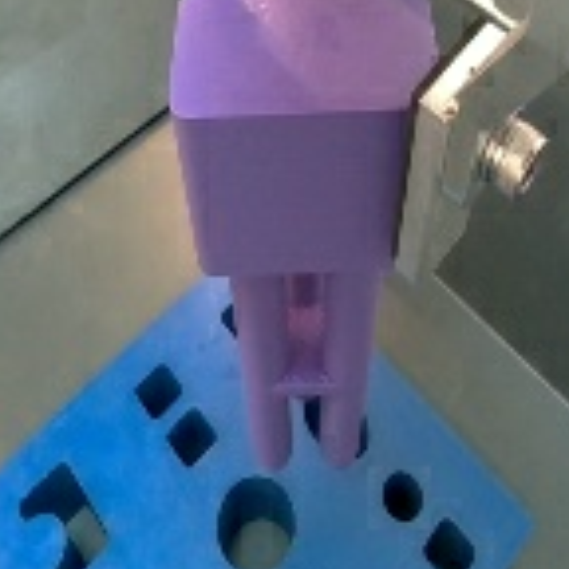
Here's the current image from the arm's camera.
The extra depth of the spot at pixel (69, 436) over the spot at pixel (361, 152) is 239 millimetres.
Out of the spot at pixel (361, 306) and the spot at pixel (160, 246), closest to the camera is the spot at pixel (361, 306).
Given the spot at pixel (345, 306) and the spot at pixel (203, 302), the farther one from the lens is the spot at pixel (203, 302).
Along the camera's viewing axis, the spot at pixel (223, 424) is 365 millimetres out.
